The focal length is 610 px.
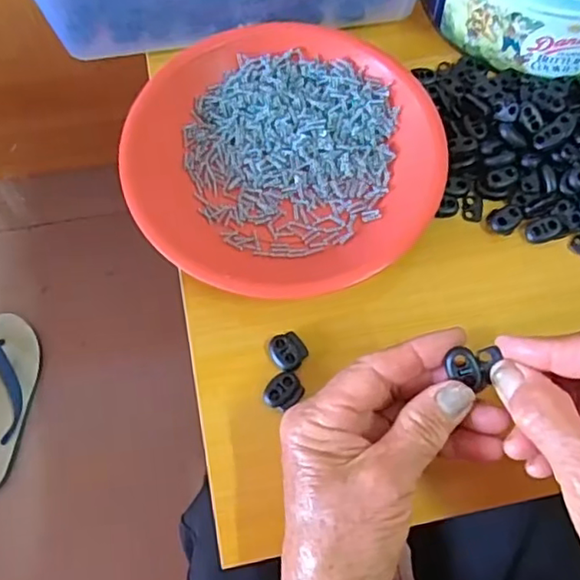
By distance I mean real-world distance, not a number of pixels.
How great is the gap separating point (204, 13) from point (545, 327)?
30.6cm

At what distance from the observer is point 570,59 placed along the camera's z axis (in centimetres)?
40.3

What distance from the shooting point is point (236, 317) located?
36.3 centimetres

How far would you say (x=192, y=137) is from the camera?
0.402m

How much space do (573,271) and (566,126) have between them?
0.306 feet

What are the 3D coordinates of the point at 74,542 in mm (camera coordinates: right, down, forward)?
(-278, 325, 790)

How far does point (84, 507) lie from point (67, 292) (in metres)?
0.300

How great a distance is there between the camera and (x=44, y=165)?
2.931ft

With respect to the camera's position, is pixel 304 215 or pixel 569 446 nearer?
pixel 569 446

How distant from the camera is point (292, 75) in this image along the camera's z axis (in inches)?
16.12

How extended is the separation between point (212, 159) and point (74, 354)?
555 millimetres

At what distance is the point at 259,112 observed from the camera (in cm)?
40.1

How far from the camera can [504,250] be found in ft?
1.250

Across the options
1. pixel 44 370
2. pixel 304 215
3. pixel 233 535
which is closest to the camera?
pixel 233 535

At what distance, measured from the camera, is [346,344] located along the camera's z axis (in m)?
0.351

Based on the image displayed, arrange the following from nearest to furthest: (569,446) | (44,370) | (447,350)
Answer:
(569,446)
(447,350)
(44,370)

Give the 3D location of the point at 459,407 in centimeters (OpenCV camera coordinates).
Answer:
(7.8, 5.4, 27.9)

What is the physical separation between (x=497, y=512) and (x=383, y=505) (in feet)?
0.559

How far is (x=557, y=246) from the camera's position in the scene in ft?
1.240

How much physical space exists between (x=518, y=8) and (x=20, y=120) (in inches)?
27.16

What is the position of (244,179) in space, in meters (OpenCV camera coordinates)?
(-0.029, -0.070, 0.390)

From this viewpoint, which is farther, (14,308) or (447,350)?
(14,308)

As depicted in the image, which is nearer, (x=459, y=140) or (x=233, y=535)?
(x=233, y=535)
